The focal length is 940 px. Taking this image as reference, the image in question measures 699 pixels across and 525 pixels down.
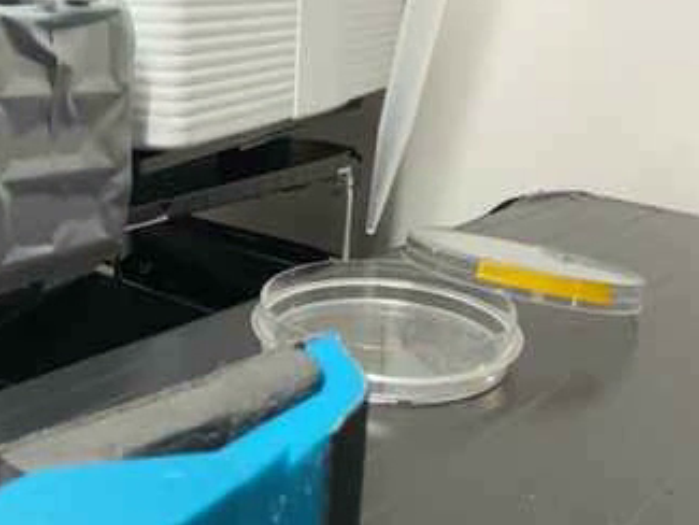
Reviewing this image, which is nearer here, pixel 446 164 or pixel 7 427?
pixel 7 427

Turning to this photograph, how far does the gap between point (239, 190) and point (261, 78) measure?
90 millimetres

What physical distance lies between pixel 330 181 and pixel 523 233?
19.2 centimetres

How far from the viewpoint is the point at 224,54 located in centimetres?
48.0

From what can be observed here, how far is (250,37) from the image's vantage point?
501 mm

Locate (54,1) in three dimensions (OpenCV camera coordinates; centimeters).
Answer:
(-12.5, -11.2, 38.7)

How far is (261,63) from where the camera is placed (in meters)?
0.516

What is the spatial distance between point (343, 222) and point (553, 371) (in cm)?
36.6

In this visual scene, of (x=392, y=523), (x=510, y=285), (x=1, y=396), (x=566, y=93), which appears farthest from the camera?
(x=566, y=93)

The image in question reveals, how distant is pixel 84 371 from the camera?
31.1 centimetres

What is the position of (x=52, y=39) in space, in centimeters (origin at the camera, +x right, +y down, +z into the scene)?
(-12.5, -9.5, 38.4)

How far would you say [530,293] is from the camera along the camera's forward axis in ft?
1.180

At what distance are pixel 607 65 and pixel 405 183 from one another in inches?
7.01

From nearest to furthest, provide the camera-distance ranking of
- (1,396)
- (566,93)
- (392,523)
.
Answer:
(392,523)
(1,396)
(566,93)

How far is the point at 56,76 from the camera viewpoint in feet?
1.289

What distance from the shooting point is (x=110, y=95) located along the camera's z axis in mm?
423

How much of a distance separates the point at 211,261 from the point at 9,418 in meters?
0.509

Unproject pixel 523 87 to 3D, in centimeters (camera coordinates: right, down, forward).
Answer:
(12.6, -12.9, 70.8)

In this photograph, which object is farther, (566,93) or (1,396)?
(566,93)

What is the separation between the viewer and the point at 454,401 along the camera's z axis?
0.317m

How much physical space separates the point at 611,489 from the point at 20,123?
266 mm

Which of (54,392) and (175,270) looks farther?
(175,270)

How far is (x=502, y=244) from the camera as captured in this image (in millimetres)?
409
